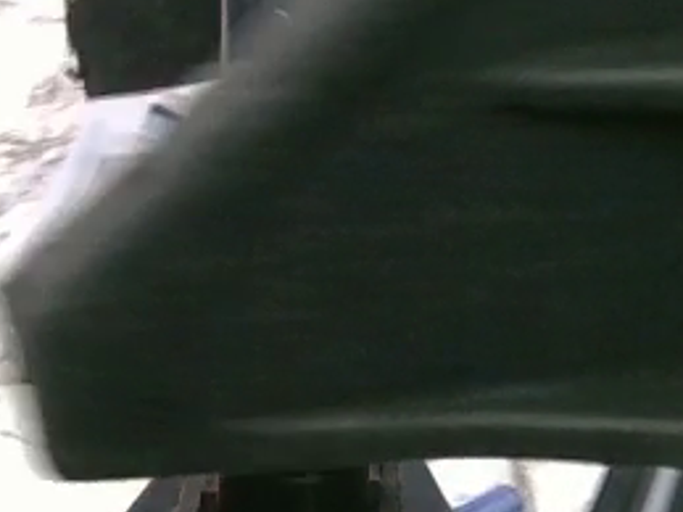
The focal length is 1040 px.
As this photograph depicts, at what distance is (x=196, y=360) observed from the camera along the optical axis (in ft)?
0.24

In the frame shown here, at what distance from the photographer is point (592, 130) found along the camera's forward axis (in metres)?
0.07

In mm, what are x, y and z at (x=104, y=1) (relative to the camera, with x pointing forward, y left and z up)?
(143, 32, 34)

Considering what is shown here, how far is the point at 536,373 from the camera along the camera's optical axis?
0.244 feet

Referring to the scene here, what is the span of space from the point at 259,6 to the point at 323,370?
4.0 centimetres

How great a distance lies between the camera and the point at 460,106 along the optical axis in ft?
0.23

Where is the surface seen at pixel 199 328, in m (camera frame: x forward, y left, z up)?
(0.072, 0.010, -0.005)

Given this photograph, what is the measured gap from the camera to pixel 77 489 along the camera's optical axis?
431mm

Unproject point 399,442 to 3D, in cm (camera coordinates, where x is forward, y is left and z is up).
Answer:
(7.4, -0.4, -1.3)

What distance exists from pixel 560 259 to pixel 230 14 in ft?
0.14

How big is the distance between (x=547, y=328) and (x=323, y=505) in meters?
0.04

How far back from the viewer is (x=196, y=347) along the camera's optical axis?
7.2 centimetres

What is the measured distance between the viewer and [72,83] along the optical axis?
0.56 metres

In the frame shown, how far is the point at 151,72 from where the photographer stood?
149 mm

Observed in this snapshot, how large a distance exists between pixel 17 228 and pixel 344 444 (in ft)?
1.47

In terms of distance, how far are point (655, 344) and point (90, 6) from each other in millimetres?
99

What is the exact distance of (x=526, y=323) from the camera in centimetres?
7.3
